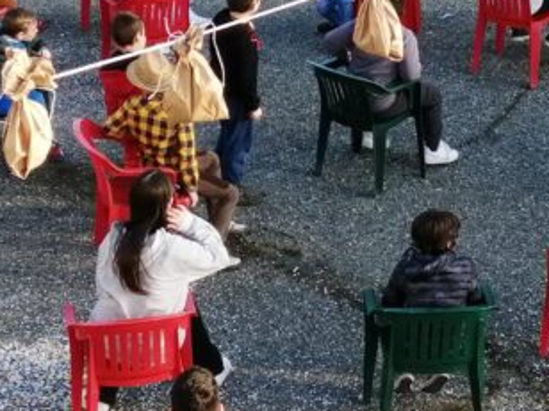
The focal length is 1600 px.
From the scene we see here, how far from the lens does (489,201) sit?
9310mm

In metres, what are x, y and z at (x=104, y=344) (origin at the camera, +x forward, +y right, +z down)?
(7.10, -0.75, 0.61)

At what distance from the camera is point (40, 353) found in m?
8.09

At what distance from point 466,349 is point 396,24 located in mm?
2311

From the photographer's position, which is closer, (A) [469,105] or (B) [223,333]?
(B) [223,333]

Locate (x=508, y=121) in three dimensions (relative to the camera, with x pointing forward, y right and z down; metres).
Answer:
(10.14, 1.49, -0.53)

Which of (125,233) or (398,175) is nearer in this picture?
(125,233)

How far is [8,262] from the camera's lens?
29.0 ft

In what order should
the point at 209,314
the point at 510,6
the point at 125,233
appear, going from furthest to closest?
1. the point at 510,6
2. the point at 209,314
3. the point at 125,233

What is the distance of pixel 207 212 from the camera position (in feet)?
29.2

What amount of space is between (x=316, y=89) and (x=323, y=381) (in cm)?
317

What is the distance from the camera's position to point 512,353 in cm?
804

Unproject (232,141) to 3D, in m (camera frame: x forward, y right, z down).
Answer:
(9.20, -0.24, -0.37)

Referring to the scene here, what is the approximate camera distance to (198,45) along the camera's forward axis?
25.3 ft

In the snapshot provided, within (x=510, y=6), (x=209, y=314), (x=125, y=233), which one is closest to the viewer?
(x=125, y=233)

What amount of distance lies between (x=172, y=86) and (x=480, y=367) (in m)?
2.06

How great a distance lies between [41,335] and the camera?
8233 millimetres

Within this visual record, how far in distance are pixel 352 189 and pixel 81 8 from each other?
3107 mm

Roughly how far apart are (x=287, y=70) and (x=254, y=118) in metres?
1.81

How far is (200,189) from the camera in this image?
28.5 ft

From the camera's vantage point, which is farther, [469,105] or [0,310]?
[469,105]

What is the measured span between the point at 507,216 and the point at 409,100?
87 centimetres

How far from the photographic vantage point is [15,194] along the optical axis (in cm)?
947
